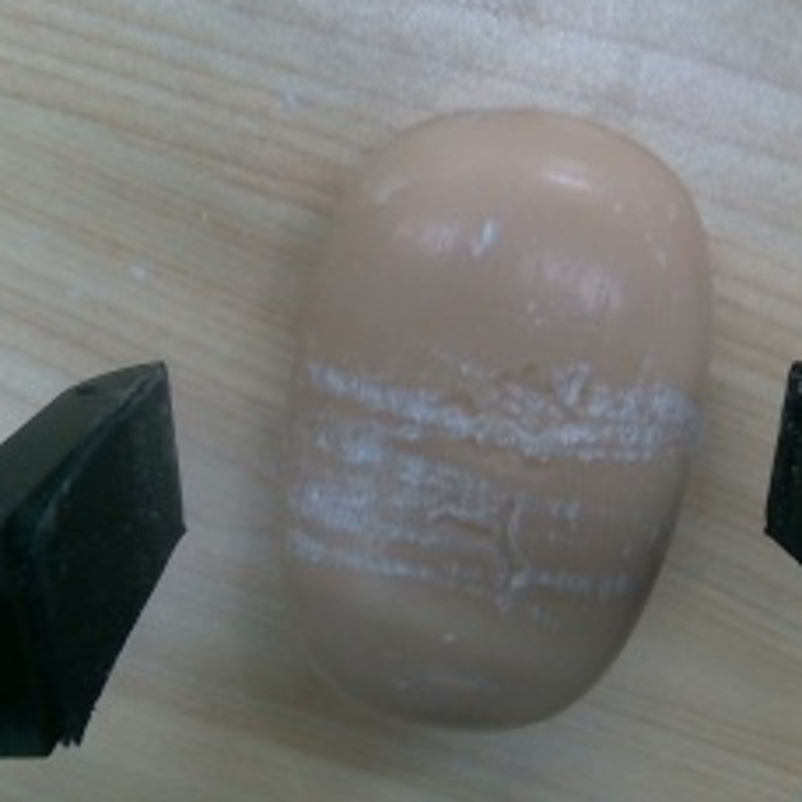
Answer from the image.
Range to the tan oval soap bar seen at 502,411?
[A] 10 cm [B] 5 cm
A
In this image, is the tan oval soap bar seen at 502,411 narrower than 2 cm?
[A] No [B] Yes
A
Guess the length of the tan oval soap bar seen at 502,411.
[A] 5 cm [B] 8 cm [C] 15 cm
B
